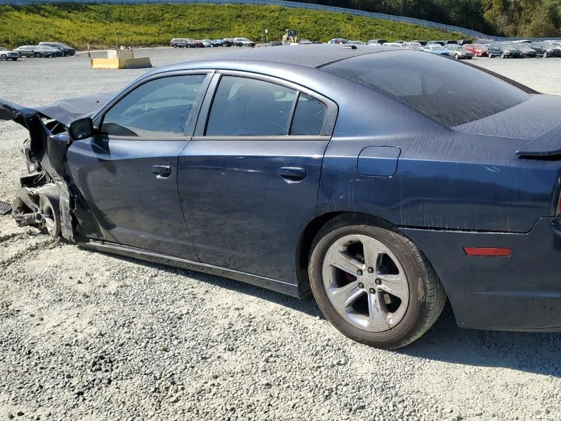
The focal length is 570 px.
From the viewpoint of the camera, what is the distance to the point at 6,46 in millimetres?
65127

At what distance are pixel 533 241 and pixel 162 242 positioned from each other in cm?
242

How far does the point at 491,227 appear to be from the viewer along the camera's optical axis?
249cm

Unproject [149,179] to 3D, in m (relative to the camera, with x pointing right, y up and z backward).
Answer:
(-0.86, 0.20, -3.80)

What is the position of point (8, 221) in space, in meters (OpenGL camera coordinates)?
(-2.61, -0.10, -5.63)

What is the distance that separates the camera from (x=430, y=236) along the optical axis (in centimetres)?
264

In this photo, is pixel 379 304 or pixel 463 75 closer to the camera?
pixel 379 304

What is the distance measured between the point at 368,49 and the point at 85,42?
76.0 metres

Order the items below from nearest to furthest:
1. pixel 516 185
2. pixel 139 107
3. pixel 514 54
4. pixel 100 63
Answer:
pixel 516 185
pixel 139 107
pixel 100 63
pixel 514 54

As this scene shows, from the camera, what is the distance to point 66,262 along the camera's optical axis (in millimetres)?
4534

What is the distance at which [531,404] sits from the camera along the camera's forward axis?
2521 mm

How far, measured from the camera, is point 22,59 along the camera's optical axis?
166 ft

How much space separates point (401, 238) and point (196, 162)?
140cm

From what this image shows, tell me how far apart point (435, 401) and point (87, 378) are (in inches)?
69.2

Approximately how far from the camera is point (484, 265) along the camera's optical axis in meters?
2.56

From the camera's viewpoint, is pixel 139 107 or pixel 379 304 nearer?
pixel 379 304

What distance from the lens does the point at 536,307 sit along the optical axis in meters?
2.53

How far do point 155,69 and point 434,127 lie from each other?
2228 millimetres

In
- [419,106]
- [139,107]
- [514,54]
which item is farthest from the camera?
[514,54]

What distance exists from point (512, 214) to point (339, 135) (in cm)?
97

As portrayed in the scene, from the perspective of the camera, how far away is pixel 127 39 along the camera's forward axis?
76.0 meters

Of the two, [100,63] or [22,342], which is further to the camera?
[100,63]

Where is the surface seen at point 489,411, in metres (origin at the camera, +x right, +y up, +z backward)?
(0.94, -0.90, -2.51)
